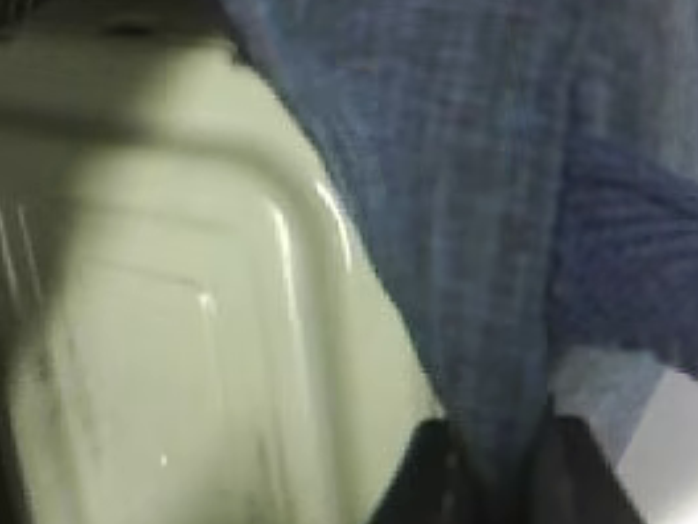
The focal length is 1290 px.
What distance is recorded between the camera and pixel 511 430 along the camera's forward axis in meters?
0.11

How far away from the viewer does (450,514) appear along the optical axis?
3.85 inches

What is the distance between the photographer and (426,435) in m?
0.11

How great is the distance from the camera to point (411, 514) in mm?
98
